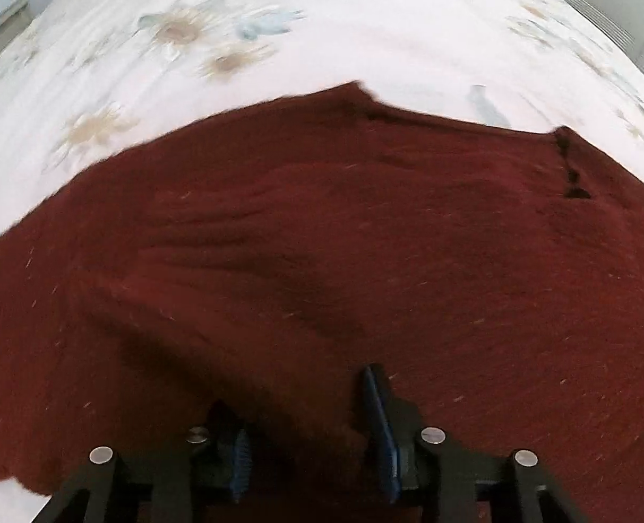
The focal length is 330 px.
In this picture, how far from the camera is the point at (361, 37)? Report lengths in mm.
213
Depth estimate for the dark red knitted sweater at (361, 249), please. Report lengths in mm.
127
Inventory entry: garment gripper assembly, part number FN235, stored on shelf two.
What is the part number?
The part number is FN235.
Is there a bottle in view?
No, there is no bottle in view.
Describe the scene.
A dark red, fuzzy garment lies spread over a white surface with a faded floral pattern. Two black gripper fingers reach in from the bottom edge, with the fabric bunched up between and around them. Small bits of pale lint are scattered over the cloth.
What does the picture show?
A black gripper is at a dark red piece of clothing laid on a white floral-patterned cloth.
